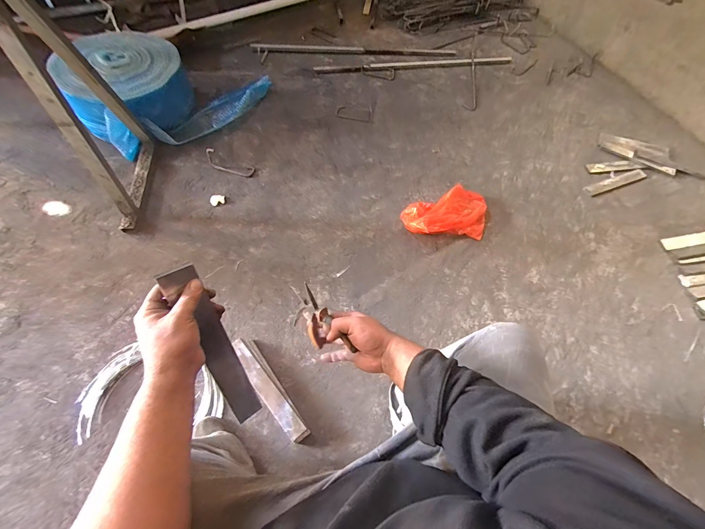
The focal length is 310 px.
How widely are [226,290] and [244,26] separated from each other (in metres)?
1.325

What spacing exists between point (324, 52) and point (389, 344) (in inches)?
64.98

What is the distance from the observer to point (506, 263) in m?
1.151

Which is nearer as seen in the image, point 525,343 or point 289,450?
point 525,343

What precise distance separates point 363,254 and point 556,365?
714 millimetres

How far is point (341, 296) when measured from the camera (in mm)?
1083

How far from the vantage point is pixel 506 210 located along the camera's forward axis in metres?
1.252

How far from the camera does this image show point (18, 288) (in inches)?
39.71

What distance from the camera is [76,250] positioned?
1084mm

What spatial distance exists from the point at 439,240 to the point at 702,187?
1.311 metres

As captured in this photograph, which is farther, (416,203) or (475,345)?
(416,203)

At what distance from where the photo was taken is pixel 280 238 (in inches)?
45.27

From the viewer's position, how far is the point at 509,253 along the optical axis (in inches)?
46.02

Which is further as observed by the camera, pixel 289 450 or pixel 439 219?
pixel 439 219

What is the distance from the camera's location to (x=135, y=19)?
1.553 meters

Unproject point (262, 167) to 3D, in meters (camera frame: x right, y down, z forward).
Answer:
(-0.358, -0.387, 1.249)

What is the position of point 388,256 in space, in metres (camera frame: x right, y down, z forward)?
(0.129, -0.030, 1.120)

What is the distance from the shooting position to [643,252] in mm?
1209

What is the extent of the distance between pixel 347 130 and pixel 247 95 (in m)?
0.459

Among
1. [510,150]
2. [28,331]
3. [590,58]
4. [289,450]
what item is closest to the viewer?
[289,450]

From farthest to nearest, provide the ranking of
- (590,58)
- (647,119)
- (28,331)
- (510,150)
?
1. (590,58)
2. (647,119)
3. (510,150)
4. (28,331)

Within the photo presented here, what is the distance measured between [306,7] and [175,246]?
4.976 feet

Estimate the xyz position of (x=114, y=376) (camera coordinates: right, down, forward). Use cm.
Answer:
(-70.2, 33.1, 92.4)
